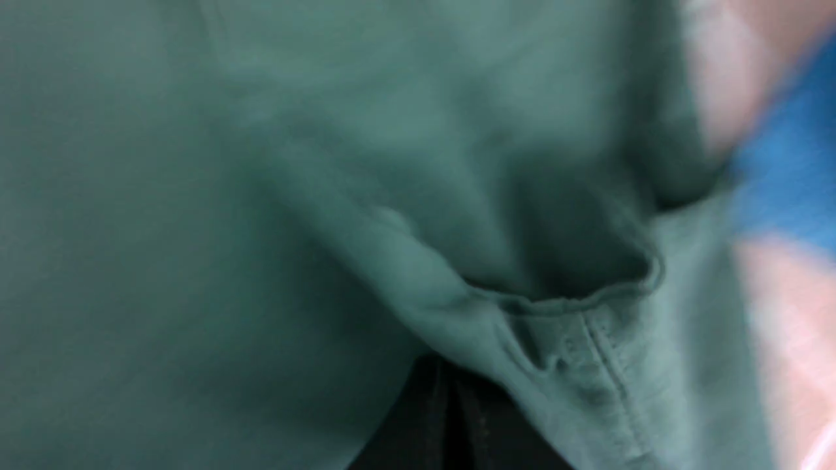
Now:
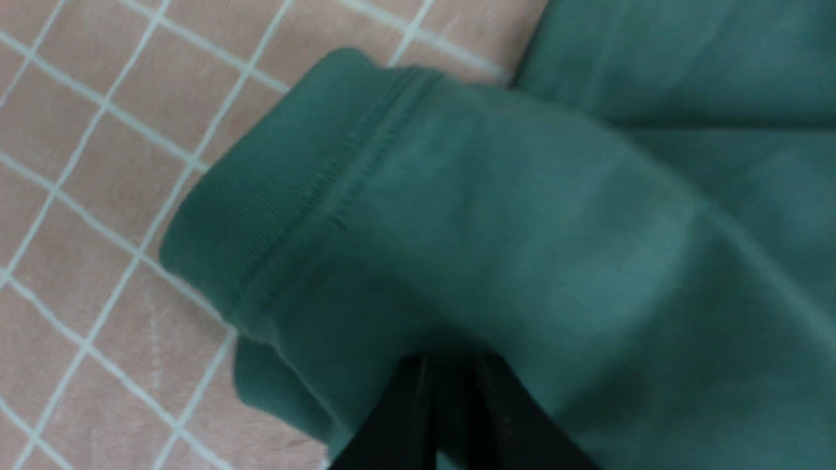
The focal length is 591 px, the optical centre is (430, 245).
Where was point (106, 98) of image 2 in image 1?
out of view
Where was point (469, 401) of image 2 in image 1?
on the gripper
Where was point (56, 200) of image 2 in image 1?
out of view
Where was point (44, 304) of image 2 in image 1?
out of view
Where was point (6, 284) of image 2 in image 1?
out of view
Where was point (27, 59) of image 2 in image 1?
out of view
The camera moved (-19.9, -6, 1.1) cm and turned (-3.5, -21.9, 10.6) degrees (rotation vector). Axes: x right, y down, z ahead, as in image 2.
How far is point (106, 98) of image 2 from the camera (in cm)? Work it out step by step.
Match in image 1: out of view, so can't triangulate
Depth ≈ 23.4 cm
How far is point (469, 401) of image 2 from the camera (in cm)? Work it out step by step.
Match in image 1: it moves with the camera, so can't triangulate
Depth ≈ 11.4 cm
